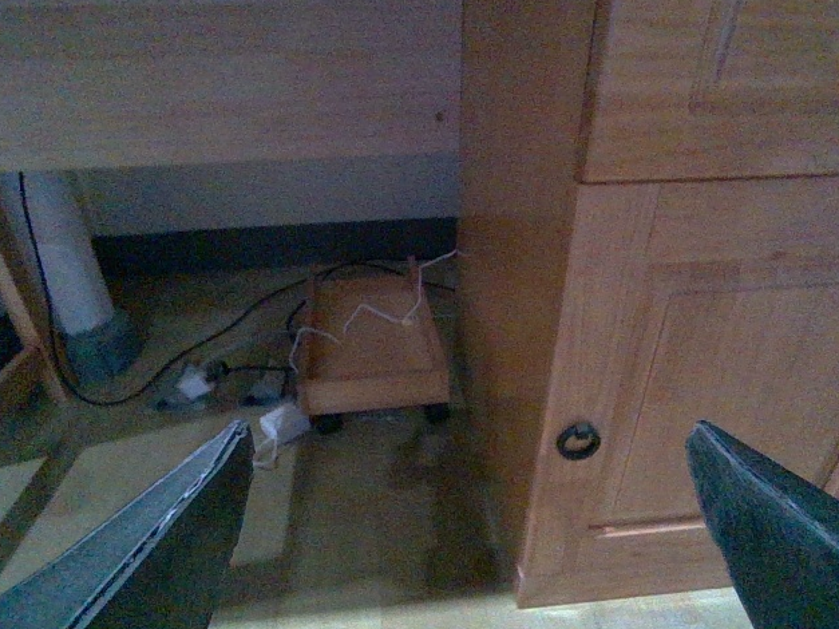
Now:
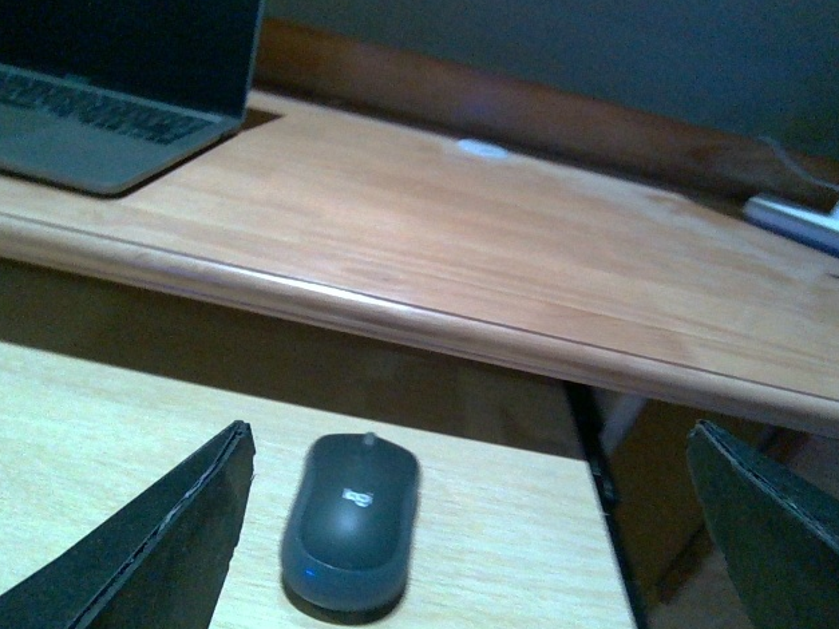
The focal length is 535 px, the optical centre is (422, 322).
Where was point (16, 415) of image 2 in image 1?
out of view
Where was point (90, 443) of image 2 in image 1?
out of view
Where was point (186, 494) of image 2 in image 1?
on the gripper
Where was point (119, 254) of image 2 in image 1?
out of view
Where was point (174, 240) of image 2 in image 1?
out of view
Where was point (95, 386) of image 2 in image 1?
out of view
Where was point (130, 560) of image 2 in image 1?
on the gripper
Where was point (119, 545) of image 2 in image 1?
on the gripper
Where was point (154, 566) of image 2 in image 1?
on the gripper
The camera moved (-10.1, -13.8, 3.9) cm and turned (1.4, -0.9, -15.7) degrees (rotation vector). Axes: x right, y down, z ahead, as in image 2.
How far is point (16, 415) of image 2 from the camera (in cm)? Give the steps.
Same point in image 1: out of view, so can't triangulate
Estimated depth ~ 26.4 cm
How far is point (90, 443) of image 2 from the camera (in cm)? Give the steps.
Same point in image 1: out of view, so can't triangulate
Estimated depth ~ 26.0 cm
